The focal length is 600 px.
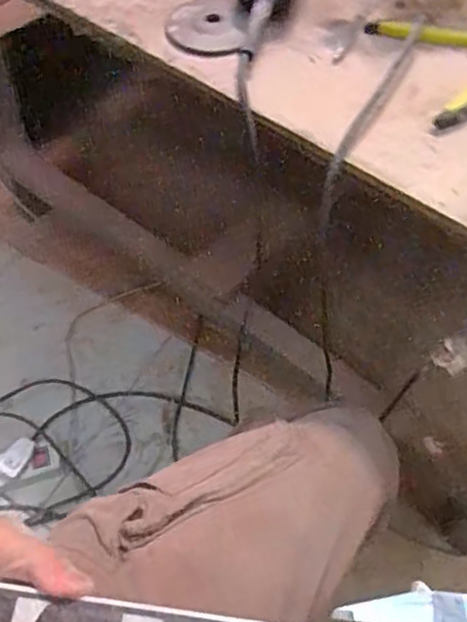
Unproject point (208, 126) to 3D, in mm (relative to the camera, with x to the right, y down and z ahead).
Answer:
(-50, -364, 1149)

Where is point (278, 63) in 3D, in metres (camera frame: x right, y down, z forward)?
(0.040, -0.220, 0.517)

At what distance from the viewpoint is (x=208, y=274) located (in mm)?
1175

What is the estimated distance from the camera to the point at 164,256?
1212 millimetres

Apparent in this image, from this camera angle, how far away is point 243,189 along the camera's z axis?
114.6 cm

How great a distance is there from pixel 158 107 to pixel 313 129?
0.751m

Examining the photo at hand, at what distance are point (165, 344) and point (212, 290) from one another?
0.454ft

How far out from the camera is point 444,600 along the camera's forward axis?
299mm

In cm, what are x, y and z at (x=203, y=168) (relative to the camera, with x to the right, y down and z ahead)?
(-6.1, -29.1, 119.3)

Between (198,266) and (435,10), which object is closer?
(435,10)

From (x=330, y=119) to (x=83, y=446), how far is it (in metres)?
0.776

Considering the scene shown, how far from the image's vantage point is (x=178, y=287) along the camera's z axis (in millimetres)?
1195

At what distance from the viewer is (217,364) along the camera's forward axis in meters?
1.123

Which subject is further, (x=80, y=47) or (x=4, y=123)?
(x=4, y=123)

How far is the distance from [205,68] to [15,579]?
1.368 feet

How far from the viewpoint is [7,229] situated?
128.3 centimetres

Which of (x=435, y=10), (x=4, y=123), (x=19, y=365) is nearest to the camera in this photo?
(x=435, y=10)

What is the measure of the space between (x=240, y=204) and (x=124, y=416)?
1.487ft

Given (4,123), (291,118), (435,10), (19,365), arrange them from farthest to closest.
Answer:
1. (4,123)
2. (19,365)
3. (435,10)
4. (291,118)

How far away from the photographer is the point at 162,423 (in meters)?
1.102

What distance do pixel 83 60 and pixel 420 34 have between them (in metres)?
0.851

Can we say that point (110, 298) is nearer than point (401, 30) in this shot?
No

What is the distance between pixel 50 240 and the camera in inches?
49.69
